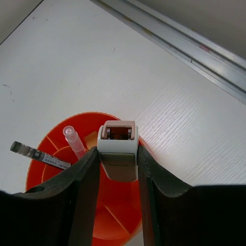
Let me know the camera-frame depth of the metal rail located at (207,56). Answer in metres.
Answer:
0.326
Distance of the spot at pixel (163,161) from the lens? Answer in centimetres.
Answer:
28.3
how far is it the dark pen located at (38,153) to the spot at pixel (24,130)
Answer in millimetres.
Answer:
227
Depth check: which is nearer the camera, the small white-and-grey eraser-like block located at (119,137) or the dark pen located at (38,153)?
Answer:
small white-and-grey eraser-like block
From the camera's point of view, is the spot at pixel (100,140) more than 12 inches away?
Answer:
no
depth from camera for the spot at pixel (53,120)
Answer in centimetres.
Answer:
36.9
